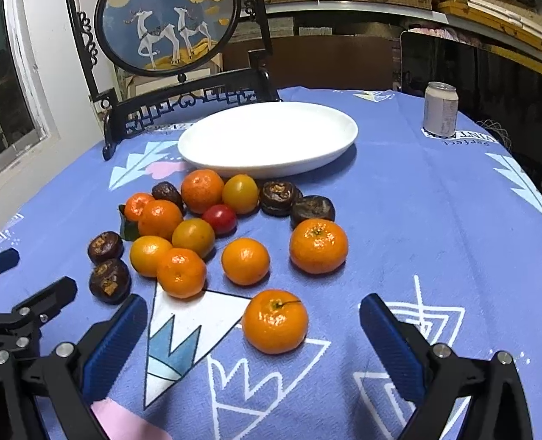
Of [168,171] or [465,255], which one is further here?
[168,171]

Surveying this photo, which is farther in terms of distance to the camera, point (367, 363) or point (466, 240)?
point (466, 240)

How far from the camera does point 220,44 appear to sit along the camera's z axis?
0.44 m

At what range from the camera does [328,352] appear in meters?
0.15

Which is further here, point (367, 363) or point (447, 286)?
point (447, 286)

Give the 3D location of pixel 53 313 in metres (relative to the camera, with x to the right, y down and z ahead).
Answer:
(-0.127, 0.056, 0.106)

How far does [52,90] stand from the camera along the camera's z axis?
85.9 cm

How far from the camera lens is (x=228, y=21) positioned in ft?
1.36

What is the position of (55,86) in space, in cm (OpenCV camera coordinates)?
(-109.9, -70.4, 86.3)

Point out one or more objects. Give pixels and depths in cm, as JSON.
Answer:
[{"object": "lone orange", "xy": [275, 320], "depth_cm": 14.0}]

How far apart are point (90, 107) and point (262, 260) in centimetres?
154.2

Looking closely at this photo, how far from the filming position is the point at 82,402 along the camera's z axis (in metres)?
0.04

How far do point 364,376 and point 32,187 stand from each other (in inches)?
57.59

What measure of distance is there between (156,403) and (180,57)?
565mm

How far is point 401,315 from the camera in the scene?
15.9 centimetres

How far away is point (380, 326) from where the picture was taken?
0.09m

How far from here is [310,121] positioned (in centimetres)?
41.4
